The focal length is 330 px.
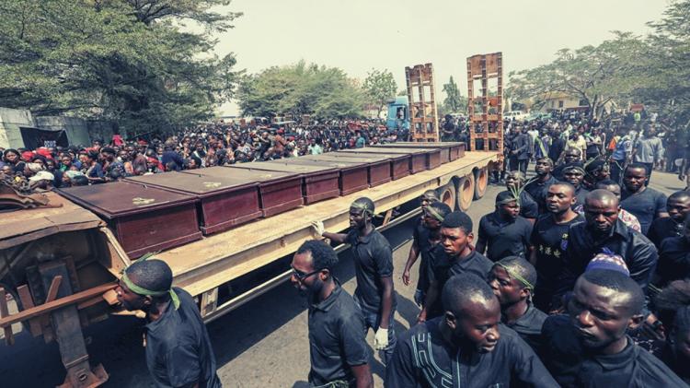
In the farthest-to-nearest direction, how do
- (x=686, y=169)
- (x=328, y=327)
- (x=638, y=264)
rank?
(x=686, y=169) > (x=638, y=264) > (x=328, y=327)

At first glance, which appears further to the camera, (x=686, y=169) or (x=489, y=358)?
(x=686, y=169)

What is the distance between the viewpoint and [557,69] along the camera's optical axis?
31.6m

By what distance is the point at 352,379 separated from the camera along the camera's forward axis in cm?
215

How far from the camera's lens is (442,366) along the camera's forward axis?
62.6 inches

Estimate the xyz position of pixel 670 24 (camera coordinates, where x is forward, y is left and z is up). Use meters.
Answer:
(20.72, -20.55, 10.70)

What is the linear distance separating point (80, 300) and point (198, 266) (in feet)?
3.11

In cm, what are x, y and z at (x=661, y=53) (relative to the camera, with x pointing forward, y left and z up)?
(1998, -1932, 852)

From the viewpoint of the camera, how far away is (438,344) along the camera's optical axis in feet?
5.31

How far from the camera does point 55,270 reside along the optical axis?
2.74 m

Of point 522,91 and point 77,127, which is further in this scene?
point 522,91

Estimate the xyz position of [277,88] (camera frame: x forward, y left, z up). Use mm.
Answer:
(40062, 8262, 12815)

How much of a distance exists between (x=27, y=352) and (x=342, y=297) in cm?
447

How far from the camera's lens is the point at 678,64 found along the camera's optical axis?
1764cm

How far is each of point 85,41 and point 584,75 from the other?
37.0 meters

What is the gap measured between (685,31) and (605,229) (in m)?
27.6

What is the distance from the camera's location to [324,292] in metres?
2.08

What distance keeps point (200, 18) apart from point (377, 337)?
73.5ft

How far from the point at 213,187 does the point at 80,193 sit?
1.66 m

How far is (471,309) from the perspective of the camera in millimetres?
1488

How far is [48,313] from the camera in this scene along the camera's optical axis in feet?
8.74

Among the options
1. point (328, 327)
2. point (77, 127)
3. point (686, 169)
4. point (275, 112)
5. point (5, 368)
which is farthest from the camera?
point (275, 112)
